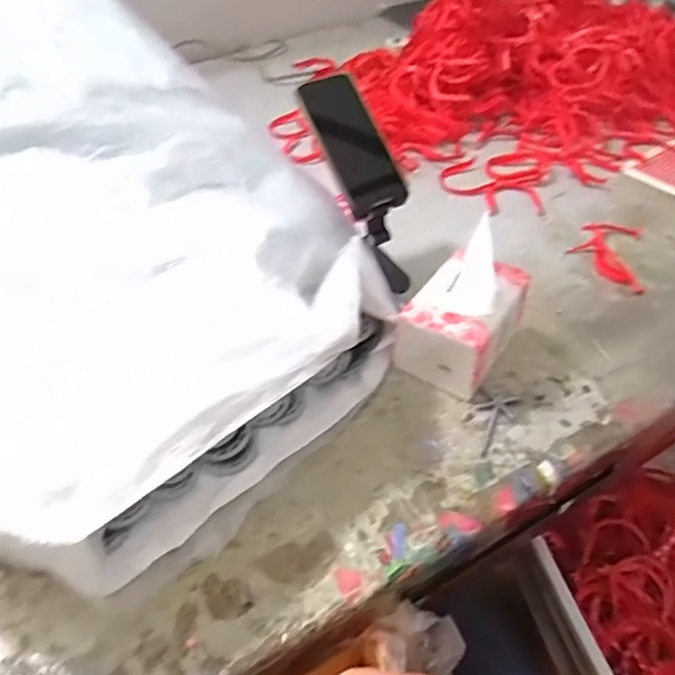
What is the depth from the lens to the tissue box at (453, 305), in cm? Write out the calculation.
Opposite edges: (489, 215), (394, 364)
True span across the line of sight ≈ 18.7 cm
Span in the image = √((489 - 394)² + (364 - 215)²) = 177 px
Focal length ≈ 580 px
Depth = focal length × true span / span in the image = 580 × 18.7 / 177 = 61.3 cm
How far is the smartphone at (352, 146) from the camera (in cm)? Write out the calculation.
Opposite edges: (319, 79), (384, 207)
True span across the line of sight ≈ 16.2 cm
Span in the image = √((384 - 319)² + (207 - 79)²) = 144 px
Depth = focal length × true span / span in the image = 580 × 16.2 / 144 = 65.2 cm
